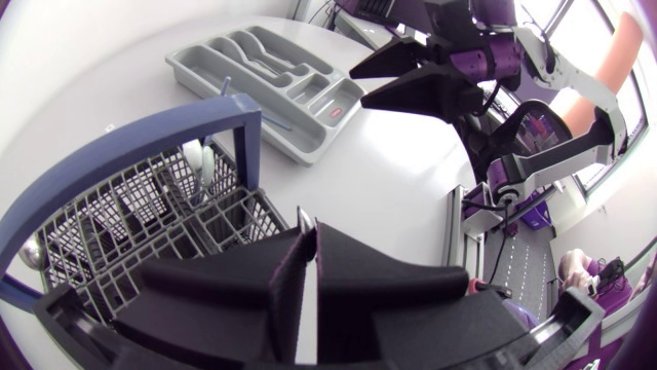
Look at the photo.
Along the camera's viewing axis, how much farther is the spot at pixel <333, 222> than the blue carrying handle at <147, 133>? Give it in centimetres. 25.2
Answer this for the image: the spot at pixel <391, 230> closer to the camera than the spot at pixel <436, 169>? yes
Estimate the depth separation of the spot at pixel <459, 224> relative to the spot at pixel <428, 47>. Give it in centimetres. 14.9
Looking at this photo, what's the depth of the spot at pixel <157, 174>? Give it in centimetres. 16.2
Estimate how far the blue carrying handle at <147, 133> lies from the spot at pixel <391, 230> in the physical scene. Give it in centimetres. 35.1
